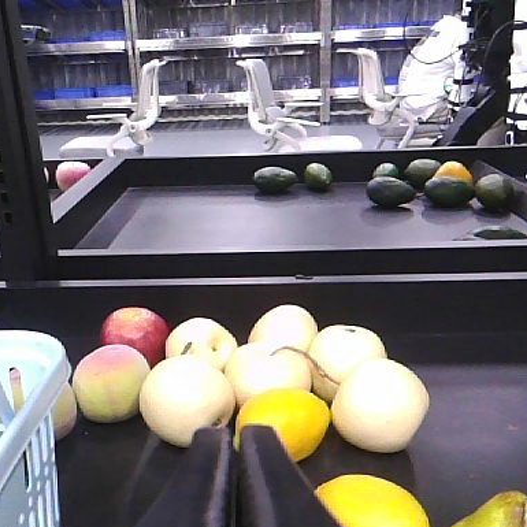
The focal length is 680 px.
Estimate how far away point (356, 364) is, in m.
0.631
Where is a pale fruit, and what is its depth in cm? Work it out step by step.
Position in the image: (383, 400)
Endpoints: (359, 447), (400, 365)
Size in the image = √((400 - 359)² + (447 - 365)²) = 92 px
Real size ≈ 7.9 cm
Distance = focal length · real size / size in the image = 680 · 7.9 / 92 = 58.4 cm
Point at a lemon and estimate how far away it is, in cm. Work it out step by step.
Position in the image: (297, 414)
Endpoints: (241, 407), (325, 433)
Size in the image = √((325 - 241)² + (433 - 407)²) = 88 px
Real size ≈ 7.5 cm
Distance = focal length · real size / size in the image = 680 · 7.5 / 88 = 58.0 cm
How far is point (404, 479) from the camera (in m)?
0.558
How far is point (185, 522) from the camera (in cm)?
8.4
